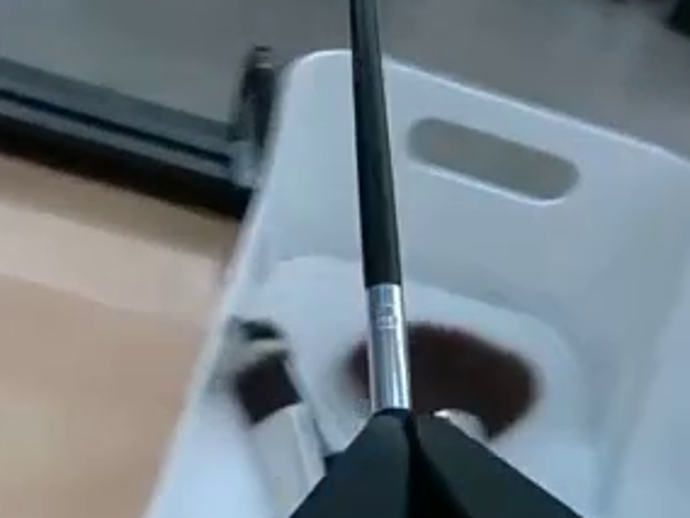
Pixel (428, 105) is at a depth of 10.0 inches.
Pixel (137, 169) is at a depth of 11.5 inches.
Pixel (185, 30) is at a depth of 77.3 inches.
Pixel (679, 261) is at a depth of 10.0 inches.
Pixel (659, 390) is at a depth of 9.6 inches.
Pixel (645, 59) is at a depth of 97.6 inches.
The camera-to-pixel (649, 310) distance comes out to 10.3 inches.
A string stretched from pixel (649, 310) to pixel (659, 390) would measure 1.2 inches.
